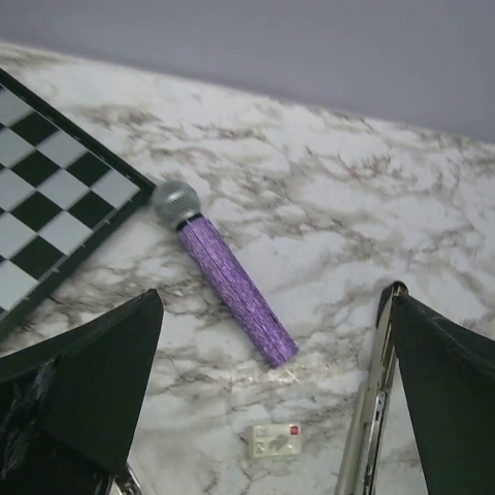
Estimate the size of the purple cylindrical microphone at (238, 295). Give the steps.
Physical size ≈ 23.4 cm
Edges: (163, 183), (283, 362)
Size in pixels = √((283 - 163)² + (362 - 183)²) = 216 px
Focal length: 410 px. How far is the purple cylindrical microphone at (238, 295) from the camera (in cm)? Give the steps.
Depth = focal length · physical size / size in pixels = 410 · 23.4 / 216 = 44.4 cm
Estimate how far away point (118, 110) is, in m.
0.506
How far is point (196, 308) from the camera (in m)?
0.450
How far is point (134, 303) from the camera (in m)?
0.129
